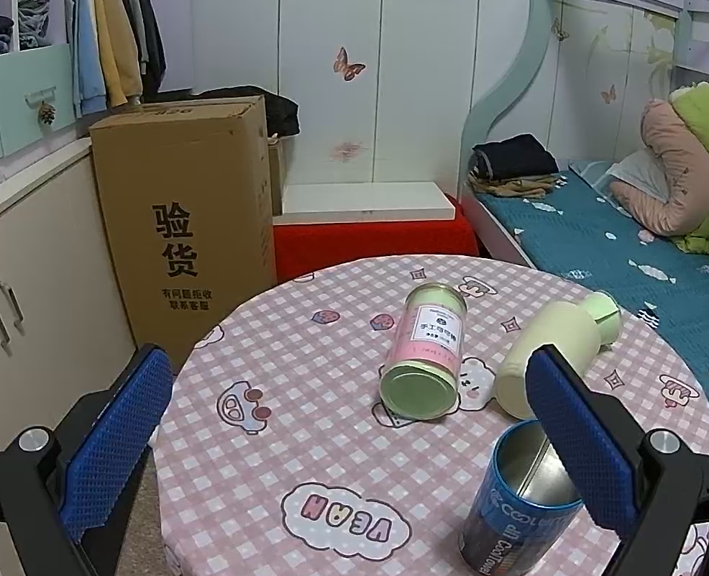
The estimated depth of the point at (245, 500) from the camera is 32.4 centimetres.
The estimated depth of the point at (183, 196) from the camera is 110.3 centimetres.
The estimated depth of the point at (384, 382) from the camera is 39.1 centimetres.
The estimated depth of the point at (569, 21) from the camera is 154.7 centimetres.
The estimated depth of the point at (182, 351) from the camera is 138.9 centimetres.
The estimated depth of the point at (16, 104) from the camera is 77.8 centimetres.
